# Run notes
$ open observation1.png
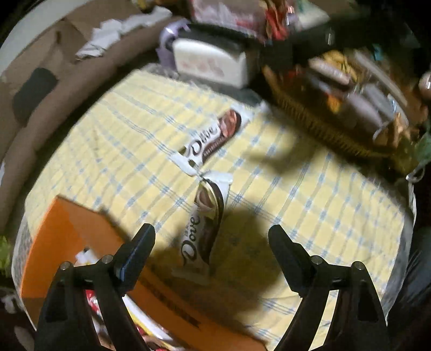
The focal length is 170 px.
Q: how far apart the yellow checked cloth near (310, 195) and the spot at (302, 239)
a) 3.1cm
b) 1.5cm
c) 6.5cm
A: c)
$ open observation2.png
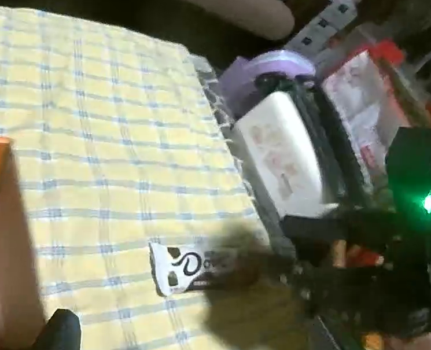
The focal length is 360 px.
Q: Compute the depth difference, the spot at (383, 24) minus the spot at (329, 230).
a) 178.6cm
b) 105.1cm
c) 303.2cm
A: a)
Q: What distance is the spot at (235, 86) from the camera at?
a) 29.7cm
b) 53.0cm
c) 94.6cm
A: b)
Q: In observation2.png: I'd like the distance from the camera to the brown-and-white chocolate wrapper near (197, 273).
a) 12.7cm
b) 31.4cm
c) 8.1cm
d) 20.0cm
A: b)
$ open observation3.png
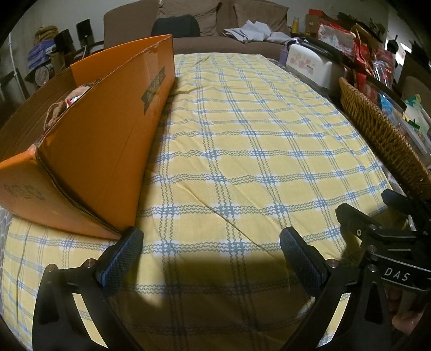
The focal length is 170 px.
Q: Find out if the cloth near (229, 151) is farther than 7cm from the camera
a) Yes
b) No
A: a)
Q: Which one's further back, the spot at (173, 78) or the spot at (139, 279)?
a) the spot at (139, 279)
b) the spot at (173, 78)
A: b)
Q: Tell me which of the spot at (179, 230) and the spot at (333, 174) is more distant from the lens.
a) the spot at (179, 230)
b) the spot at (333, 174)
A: b)
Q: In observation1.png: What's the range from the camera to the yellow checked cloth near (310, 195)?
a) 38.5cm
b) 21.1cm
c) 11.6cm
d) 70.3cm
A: b)
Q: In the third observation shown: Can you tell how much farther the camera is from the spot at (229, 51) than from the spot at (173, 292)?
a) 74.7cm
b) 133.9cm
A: a)
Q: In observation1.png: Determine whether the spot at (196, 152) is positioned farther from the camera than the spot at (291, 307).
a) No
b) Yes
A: b)
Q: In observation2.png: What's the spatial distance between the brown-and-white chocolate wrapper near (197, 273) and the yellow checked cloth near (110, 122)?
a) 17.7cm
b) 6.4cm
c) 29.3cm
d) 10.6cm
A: a)
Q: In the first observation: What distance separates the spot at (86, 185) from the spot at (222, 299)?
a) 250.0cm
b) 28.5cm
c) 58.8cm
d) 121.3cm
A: b)
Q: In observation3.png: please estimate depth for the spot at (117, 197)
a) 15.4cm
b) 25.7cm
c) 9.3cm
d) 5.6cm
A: c)
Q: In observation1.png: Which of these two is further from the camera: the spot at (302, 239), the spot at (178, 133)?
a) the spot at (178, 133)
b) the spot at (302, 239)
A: a)
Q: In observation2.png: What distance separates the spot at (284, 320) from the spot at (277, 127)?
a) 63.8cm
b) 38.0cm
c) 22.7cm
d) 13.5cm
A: c)
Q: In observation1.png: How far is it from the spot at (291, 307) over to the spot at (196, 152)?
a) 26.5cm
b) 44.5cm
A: a)
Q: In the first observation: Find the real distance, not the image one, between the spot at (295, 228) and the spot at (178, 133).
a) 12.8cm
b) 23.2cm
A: b)
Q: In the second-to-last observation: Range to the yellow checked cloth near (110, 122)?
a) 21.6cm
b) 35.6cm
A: b)
